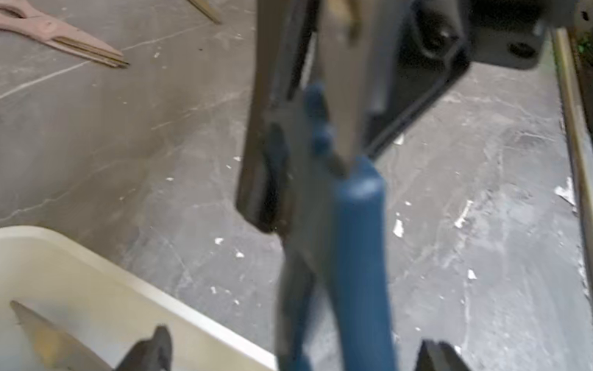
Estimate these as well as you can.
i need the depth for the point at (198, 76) 42.4 centimetres
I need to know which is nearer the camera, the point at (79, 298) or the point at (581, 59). The point at (79, 298)
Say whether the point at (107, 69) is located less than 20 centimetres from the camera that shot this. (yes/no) No
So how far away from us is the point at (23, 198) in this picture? 34.7 centimetres
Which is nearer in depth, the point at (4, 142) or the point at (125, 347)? The point at (125, 347)
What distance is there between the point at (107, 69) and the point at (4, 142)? 9.8 centimetres
